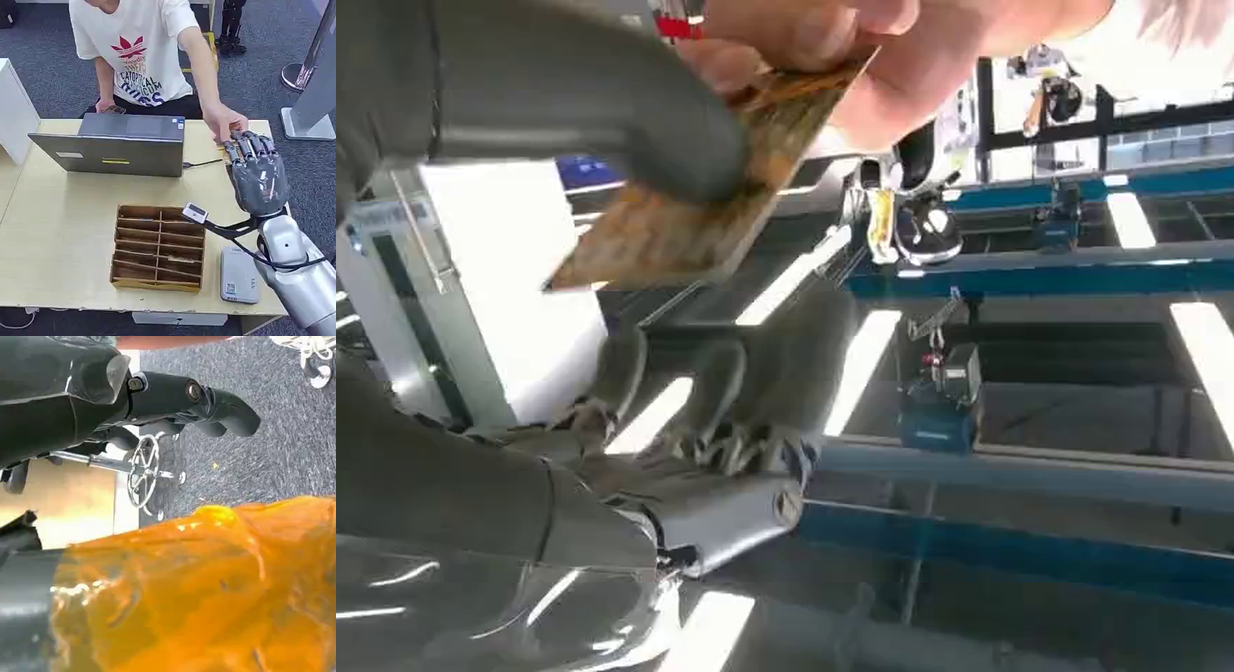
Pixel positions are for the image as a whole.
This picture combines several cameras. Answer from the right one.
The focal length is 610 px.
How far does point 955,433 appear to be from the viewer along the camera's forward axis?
91.48 inches

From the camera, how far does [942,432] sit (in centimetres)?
235.3

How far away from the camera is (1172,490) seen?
88.61 inches

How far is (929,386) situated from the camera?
2425 mm

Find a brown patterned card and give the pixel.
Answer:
(709,224)

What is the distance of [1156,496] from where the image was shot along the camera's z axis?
7.503 ft

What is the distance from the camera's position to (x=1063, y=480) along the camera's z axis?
2.410 meters

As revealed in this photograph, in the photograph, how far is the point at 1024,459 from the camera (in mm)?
2459
